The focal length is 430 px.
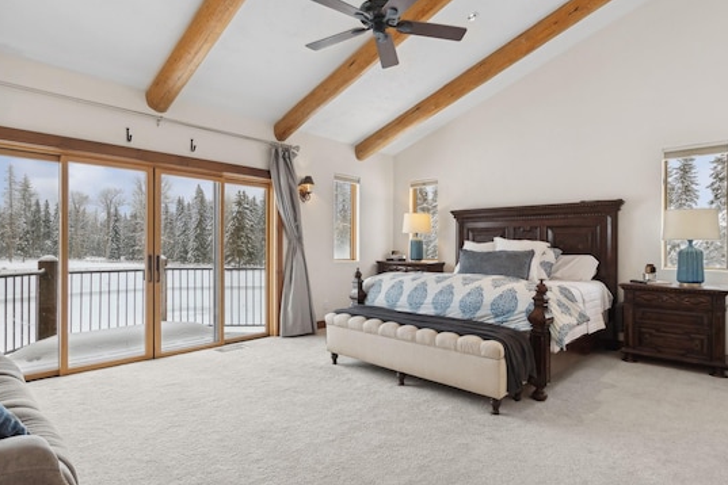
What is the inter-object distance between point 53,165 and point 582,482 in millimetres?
4758

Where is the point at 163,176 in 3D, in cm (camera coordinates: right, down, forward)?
(-218, -71, 462)

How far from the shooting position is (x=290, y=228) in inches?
220

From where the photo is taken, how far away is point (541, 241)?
18.0ft

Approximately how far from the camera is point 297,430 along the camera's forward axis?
277cm

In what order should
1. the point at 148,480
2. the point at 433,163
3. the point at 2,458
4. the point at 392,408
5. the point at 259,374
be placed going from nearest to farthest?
the point at 2,458 → the point at 148,480 → the point at 392,408 → the point at 259,374 → the point at 433,163

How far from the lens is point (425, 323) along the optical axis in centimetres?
366

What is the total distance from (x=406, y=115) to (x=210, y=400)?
4489 millimetres

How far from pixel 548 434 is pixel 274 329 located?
367cm

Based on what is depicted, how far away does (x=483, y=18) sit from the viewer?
453cm

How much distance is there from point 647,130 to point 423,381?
12.5ft

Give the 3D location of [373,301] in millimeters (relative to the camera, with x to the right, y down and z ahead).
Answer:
(95, 617, 4498)

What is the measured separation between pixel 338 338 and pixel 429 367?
1075 millimetres

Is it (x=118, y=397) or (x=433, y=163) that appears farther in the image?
(x=433, y=163)

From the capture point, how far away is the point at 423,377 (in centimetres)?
350

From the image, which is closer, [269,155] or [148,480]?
[148,480]

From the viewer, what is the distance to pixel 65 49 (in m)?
3.65

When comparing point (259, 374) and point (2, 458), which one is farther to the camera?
point (259, 374)

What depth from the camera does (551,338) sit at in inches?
135

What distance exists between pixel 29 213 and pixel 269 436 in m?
3.10

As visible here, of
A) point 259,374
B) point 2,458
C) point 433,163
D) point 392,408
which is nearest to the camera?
point 2,458

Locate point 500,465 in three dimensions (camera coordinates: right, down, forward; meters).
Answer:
(0.74, 1.21, 2.35)

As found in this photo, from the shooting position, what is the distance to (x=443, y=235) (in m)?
6.70
